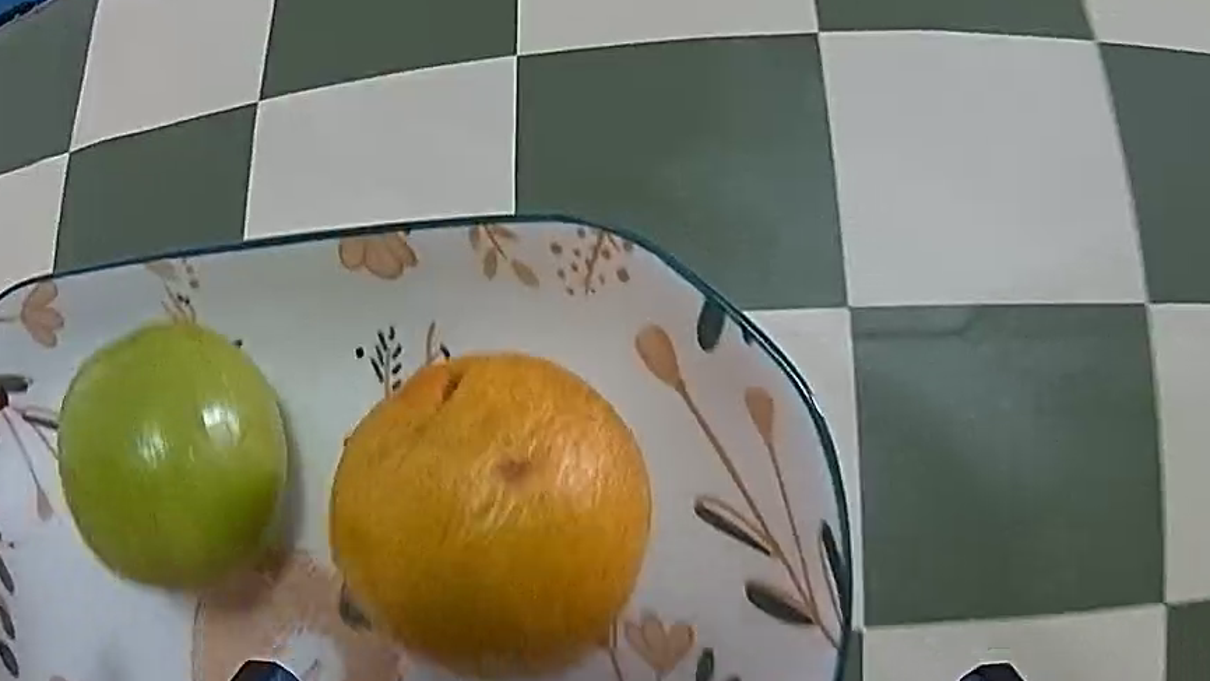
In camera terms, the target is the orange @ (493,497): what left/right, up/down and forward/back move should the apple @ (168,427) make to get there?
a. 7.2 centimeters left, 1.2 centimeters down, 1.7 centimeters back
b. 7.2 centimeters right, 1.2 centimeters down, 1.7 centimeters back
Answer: b
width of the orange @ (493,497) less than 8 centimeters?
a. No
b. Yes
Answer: b
